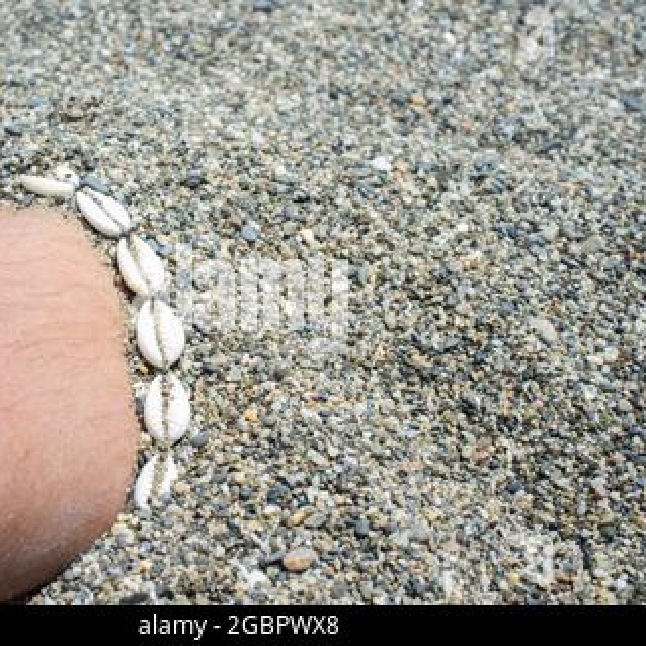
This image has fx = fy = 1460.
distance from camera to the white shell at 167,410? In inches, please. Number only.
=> 15.3
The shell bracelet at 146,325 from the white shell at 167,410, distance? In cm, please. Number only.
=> 2.4
